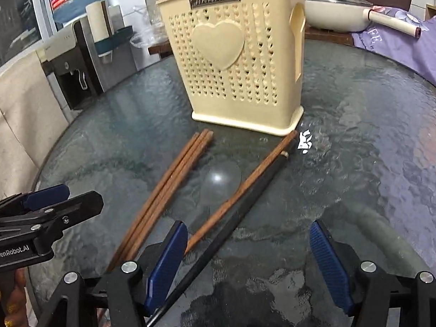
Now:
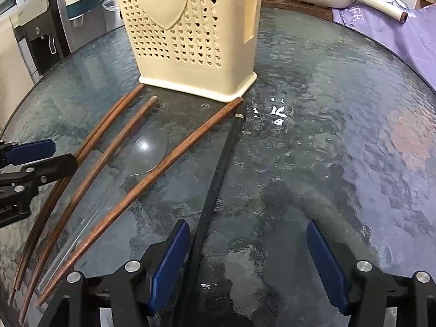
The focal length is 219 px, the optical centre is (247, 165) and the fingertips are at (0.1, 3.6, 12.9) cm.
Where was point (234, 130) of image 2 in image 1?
[291, 160]
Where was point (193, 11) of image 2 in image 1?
[249, 54]
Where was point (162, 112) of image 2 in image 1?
[223, 146]
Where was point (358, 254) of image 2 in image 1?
[409, 259]
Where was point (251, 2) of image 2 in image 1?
[298, 43]
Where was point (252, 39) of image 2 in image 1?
[300, 76]
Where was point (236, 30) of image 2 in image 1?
[289, 70]
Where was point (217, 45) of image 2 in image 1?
[274, 85]
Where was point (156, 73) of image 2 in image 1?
[211, 110]
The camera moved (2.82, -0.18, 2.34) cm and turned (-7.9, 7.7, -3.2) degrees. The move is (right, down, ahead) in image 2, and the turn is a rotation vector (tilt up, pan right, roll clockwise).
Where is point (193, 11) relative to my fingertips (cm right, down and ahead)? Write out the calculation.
Match in image 1: (249, 54)
Lens distortion: too large to triangulate
Depth by eye ≈ 13.7 cm
Right of the camera ≈ -4.3 cm
Down from the camera ≈ -12.1 cm
From the fingertips = (right, down, depth) - fingertips = (-4.3, -12.1, 13.7) - (0.1, 3.6, 12.9) = (-4.4, -15.7, 0.8) cm
Is that point where the fingertips would close? no
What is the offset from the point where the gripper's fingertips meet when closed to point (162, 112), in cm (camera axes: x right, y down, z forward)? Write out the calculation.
Match in image 1: (223, 146)
Lens distortion: too large to triangulate
Depth by eye ≈ 19.5 cm
Right of the camera ≈ -8.2 cm
Down from the camera ≈ -5.2 cm
From the fingertips = (right, down, depth) - fingertips = (-8.2, -5.2, 19.5) - (0.1, 3.6, 12.9) = (-8.3, -8.8, 6.6) cm
Is that point where the fingertips would close? no
